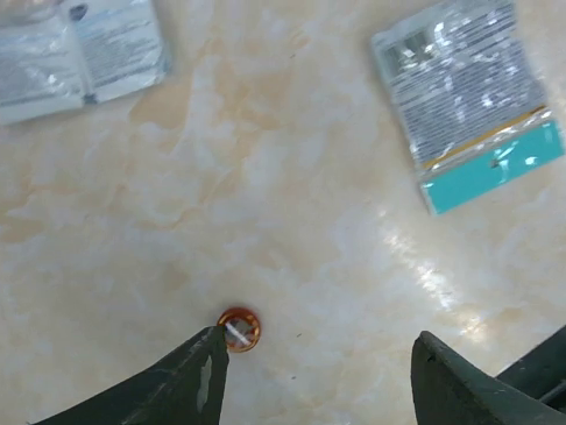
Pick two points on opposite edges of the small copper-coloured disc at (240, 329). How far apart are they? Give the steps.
True span ≈ 2.6 cm
Endpoints: (232, 307), (249, 349)
Span in the image = √((249 - 232)² + (349 - 307)²) = 45 px
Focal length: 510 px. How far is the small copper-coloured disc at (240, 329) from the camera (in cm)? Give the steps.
Depth = focal length × true span / span in the image = 510 × 2.6 / 45 = 29.5 cm
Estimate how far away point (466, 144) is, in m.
0.262
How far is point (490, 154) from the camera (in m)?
0.265
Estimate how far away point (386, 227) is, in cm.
28.0
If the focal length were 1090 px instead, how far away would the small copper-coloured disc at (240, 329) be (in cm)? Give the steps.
Depth = focal length × true span / span in the image = 1090 × 2.6 / 45 = 63.0 cm
